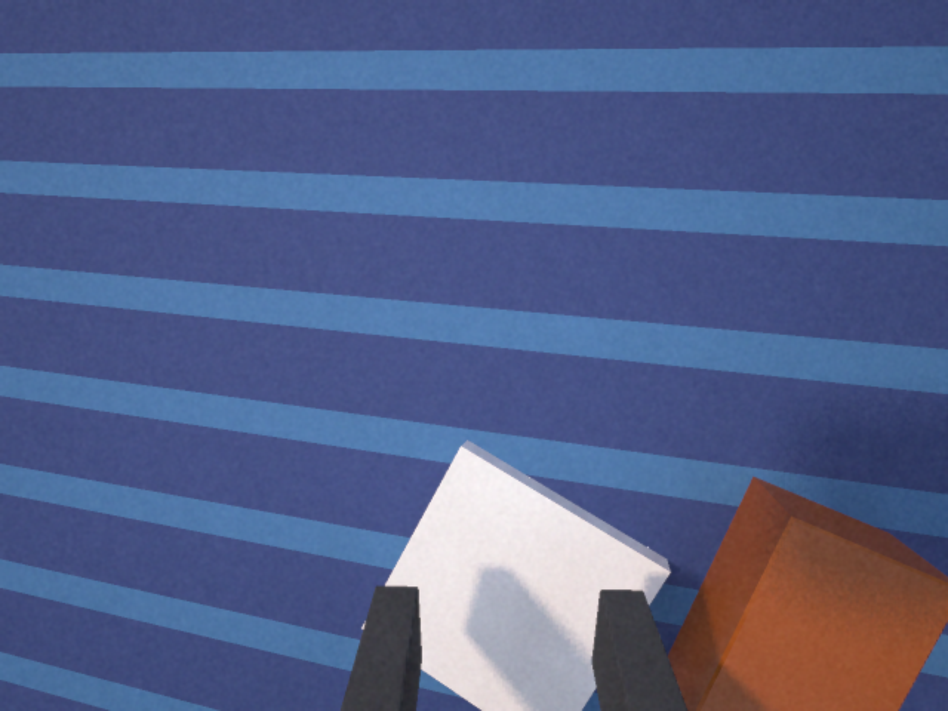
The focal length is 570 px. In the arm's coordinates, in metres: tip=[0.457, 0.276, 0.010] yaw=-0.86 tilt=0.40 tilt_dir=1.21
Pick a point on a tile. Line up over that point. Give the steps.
Tile: at (514, 585)
Spot straight below the gripper: (523, 573)
Offset right in the image ≈ -0.002 m
Offset up in the image ≈ -0.004 m
Image right, in the arm's axes = (cos(yaw), sin(yaw)) = (cos(-0.86), sin(-0.86)) = (0.652, -0.758)
Image up, in the arm's axes = (-sin(yaw), cos(yaw)) = (0.758, 0.652)
Move = offset right × image right + offset up × image up = -0.002 × (0.652, -0.758) + (-0.004) × (0.758, 0.652) = (-0.004, -0.001) m
Target = tip + move = (0.457, 0.276) + (-0.004, -0.001) = (0.453, 0.275) m
Distance to move = √((-0.004)² + (-0.001)²) = 0.004 m
Already lined up (within 0.02 m)? 0.004 < 0.02, so yes
